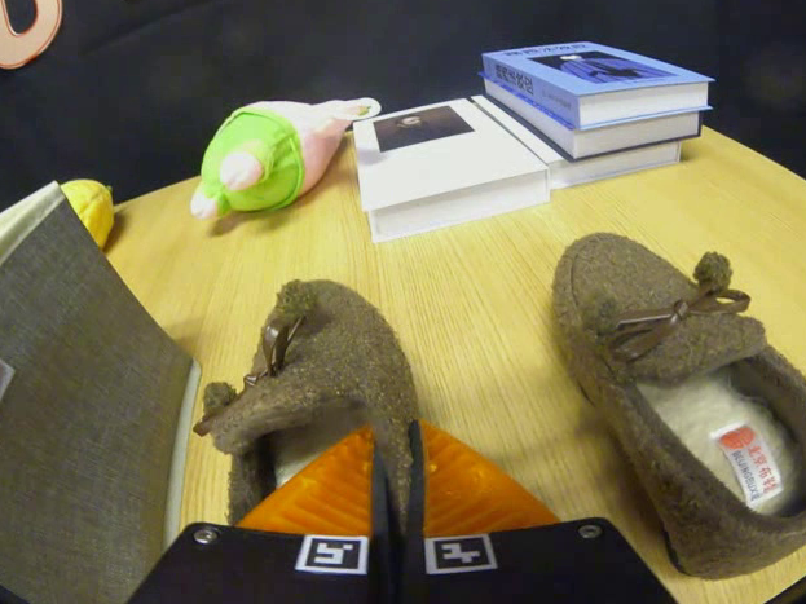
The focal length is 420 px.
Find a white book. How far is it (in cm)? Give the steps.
Pixel: (448, 171)
Endpoints: (360, 183), (523, 145)
Apparent size = sqrt((523 - 360)^2 + (183 - 145)^2) = 167 px
Physical size ≈ 16.1 cm
Distance from the camera = focal length * physical size / apparent size = 420 * 16.1 / 167 = 40.5 cm
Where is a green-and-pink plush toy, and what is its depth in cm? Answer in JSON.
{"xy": [269, 151], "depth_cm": 37.7}
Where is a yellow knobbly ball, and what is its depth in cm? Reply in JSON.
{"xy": [86, 194], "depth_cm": 45.2}
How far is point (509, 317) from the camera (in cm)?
25.6
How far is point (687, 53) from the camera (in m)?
0.627
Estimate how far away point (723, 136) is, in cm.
42.0
